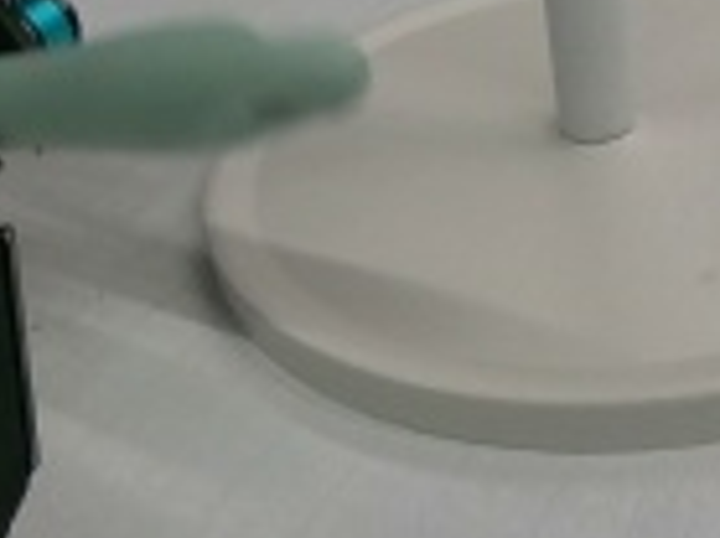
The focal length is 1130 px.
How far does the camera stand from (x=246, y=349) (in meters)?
0.264

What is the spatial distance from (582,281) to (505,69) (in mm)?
104

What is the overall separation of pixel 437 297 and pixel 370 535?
0.058 metres

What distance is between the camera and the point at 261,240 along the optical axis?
277 mm

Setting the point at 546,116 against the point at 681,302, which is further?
the point at 546,116

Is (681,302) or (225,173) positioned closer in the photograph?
(681,302)

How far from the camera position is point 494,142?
29.6cm

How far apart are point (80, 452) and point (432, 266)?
0.088 meters

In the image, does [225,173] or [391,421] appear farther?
[225,173]

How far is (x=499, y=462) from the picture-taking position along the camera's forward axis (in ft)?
0.724

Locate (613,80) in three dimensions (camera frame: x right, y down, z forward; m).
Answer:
(0.062, -0.047, 0.278)

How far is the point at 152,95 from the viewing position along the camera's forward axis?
205 mm

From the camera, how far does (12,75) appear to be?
0.236m

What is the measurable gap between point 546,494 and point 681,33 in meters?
0.167

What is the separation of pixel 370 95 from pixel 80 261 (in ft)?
0.316

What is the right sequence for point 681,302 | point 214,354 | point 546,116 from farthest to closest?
point 546,116
point 214,354
point 681,302

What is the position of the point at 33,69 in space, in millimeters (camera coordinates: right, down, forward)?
(-68, -41, 231)

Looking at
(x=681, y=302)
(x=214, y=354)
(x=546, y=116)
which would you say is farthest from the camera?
(x=546, y=116)

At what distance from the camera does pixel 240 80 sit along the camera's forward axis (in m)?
0.199

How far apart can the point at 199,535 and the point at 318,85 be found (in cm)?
9.0

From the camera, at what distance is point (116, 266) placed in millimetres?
303

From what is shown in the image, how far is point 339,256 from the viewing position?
26.6 cm

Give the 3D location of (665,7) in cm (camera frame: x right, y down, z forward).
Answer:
(9.1, -7.8, 33.8)
